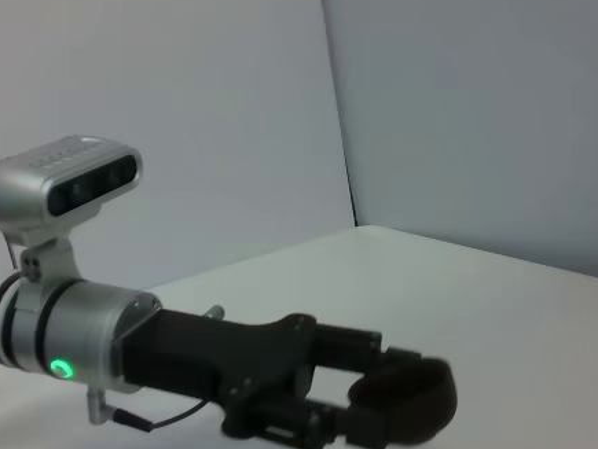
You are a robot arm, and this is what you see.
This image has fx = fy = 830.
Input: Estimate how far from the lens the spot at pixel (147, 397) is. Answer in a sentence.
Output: The camera sees the spot at pixel (147, 397) at a depth of 62.6 cm.
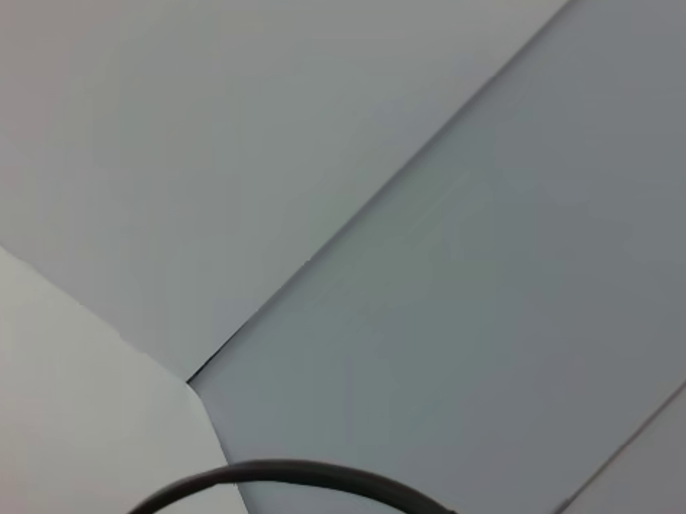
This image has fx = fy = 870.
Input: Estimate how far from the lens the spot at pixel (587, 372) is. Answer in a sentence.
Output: The camera sees the spot at pixel (587, 372) at a depth of 61.2 cm.
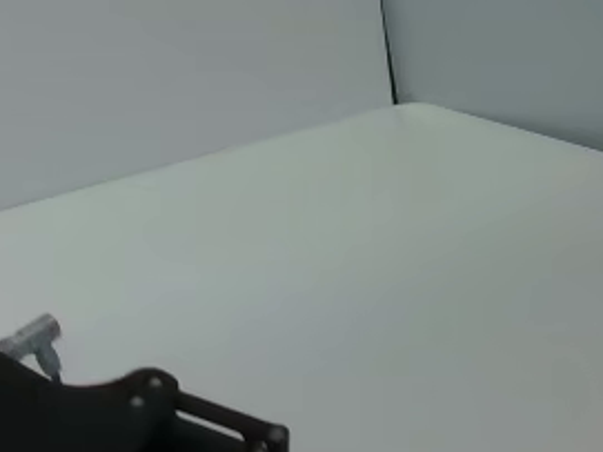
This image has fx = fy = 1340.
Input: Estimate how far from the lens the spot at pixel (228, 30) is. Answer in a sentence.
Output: The camera sees the spot at pixel (228, 30) at a depth of 94.2 cm.
